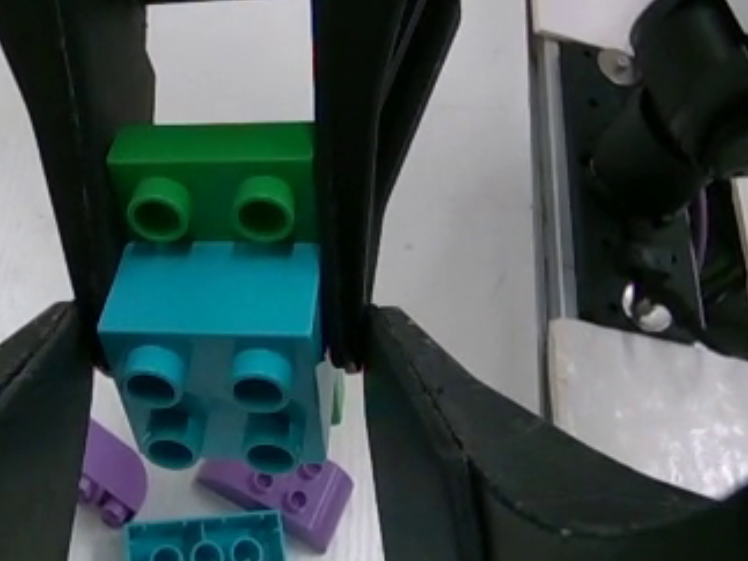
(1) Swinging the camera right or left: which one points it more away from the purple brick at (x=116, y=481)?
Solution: Right.
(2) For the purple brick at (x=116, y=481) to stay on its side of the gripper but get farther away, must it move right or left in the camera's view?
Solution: Left.
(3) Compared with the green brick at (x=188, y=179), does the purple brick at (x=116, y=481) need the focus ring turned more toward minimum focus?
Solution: No.
